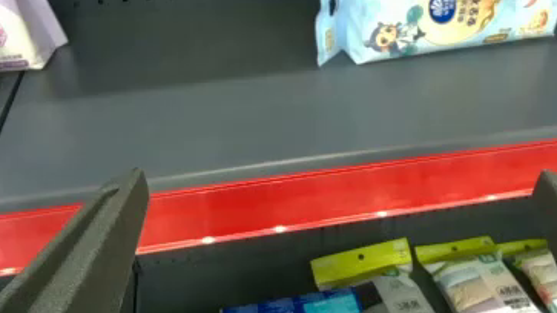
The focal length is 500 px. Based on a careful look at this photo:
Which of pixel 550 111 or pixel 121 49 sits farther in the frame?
pixel 121 49

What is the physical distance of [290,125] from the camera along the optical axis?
38.2 cm

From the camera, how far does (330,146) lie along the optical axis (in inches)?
14.01

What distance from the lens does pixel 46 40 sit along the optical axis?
0.49 meters

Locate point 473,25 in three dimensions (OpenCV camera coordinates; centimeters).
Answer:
(17.5, -11.6, 45.0)

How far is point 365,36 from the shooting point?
43.9 centimetres

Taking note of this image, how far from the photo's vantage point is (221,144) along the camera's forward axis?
36.6cm

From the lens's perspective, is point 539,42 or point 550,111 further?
point 539,42

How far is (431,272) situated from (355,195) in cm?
48.0

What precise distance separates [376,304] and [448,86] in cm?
38.2

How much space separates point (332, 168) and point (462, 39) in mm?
207

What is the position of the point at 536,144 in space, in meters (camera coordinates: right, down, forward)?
(0.188, -0.008, 0.355)

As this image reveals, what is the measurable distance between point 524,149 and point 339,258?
46.0 centimetres

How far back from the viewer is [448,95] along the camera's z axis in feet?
1.33

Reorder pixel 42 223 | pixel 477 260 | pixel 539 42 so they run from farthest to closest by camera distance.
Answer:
pixel 477 260 → pixel 539 42 → pixel 42 223

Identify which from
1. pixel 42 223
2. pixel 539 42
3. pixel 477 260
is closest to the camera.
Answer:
pixel 42 223

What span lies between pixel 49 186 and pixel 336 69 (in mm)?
250

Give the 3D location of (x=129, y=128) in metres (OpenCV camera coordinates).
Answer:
(-0.112, -0.020, 0.392)

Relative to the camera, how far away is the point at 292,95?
416 millimetres

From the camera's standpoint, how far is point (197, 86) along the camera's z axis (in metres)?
0.44

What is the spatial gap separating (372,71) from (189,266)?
1.676ft

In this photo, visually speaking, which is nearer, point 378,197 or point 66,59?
point 378,197

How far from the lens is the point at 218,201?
0.34 meters
